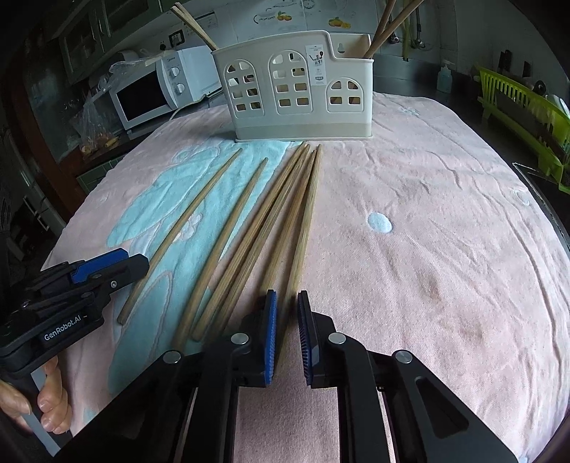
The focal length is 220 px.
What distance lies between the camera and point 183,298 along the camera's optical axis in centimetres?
14.4

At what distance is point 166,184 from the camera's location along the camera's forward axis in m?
0.249

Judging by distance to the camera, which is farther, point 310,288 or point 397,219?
point 397,219

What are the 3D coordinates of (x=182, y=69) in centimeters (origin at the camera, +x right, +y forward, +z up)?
(-36.7, 54.2, 62.2)

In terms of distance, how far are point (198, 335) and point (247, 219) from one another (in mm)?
102

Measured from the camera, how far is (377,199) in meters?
0.175

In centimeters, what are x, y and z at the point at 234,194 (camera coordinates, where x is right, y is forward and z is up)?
(-4.9, 20.8, 4.6)

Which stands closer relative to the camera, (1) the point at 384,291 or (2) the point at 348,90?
(1) the point at 384,291

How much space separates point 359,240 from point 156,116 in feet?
3.219

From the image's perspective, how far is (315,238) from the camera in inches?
6.29

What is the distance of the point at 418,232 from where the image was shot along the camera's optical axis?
0.484 ft

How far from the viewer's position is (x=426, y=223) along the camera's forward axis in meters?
0.152

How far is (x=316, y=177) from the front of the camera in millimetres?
204

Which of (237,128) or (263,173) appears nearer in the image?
(263,173)

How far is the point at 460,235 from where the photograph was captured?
138 mm

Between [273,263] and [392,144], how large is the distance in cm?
21.9

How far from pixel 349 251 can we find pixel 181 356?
121 millimetres

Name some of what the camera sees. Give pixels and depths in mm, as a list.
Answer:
- cream utensil holder [295, 95]: 220 mm
